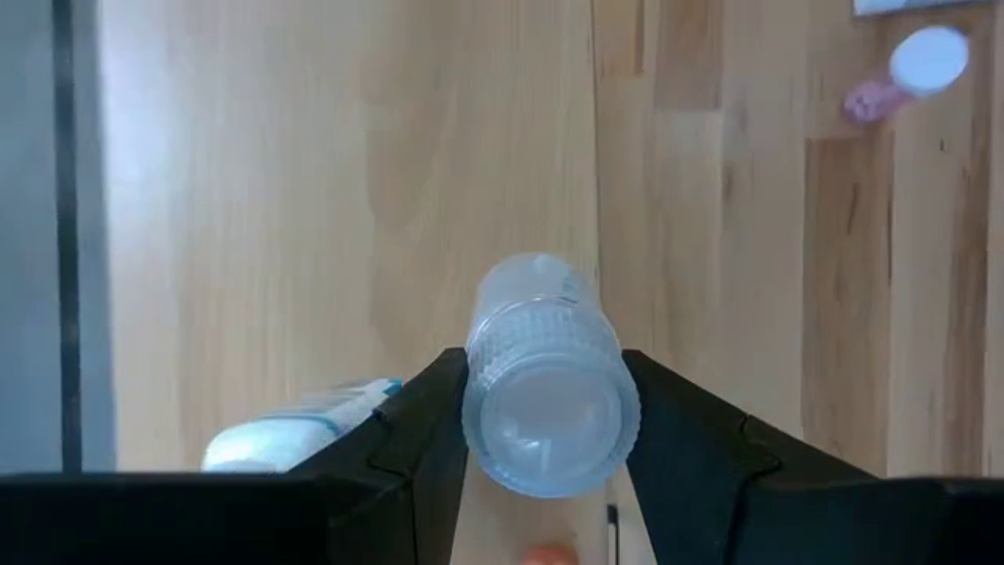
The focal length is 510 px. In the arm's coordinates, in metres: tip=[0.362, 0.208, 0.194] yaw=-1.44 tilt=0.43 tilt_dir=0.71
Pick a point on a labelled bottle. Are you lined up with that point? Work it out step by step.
Labelled bottle: at (552, 408)
Going straight down, the gripper lands at: (552, 375)
Offset right in the image ≈ 0.004 m
Offset up in the image ≈ -0.003 m
Image right, in the arm's axes = (cos(yaw), sin(yaw)) = (cos(-1.44), sin(-1.44)) = (0.130, -0.991)
Image up, in the arm's axes = (-sin(yaw), cos(yaw)) = (0.991, 0.130)
Move = offset right × image right + offset up × image up = 0.004 × (0.130, -0.991) + (-0.003) × (0.991, 0.130) = (-0.002, -0.004) m
New position = tip + move = (0.362, 0.208) + (-0.002, -0.004) = (0.360, 0.204) m
Length of the move = √((-0.002)² + (-0.004)²) = 0.004 m
Lined up (within 0.02 m)? 0.004 < 0.02, so yes
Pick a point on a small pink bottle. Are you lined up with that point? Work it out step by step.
Small pink bottle: at (929, 60)
Going straight down, the gripper lands at: (552, 375)
Offset right in the image ≈ 0.141 m
Offset up in the image ≈ 0.116 m
Image right, in the arm's axes = (cos(yaw), sin(yaw)) = (cos(-1.44), sin(-1.44)) = (0.130, -0.991)
Image up, in the arm's axes = (-sin(yaw), cos(yaw)) = (0.991, 0.130)
Move = offset right × image right + offset up × image up = 0.141 × (0.130, -0.991) + 0.116 × (0.991, 0.130) = (0.133, -0.125) m
New position = tip + move = (0.362, 0.208) + (0.133, -0.125) = (0.495, 0.083) m
Length of the move = √(0.133² + (-0.125)²) = 0.183 m
Lined up (within 0.02 m)? 0.183 ≥ 0.02, so no
